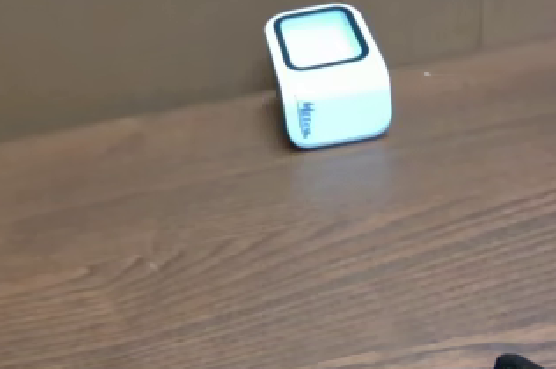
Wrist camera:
1. Determine whether the scanner at (329, 78) is narrower than 4 centimetres.
no
2. Estimate the distance from the camera to the scanner at (329, 78). Measure in centimetres. Roughly is fine.
47 centimetres
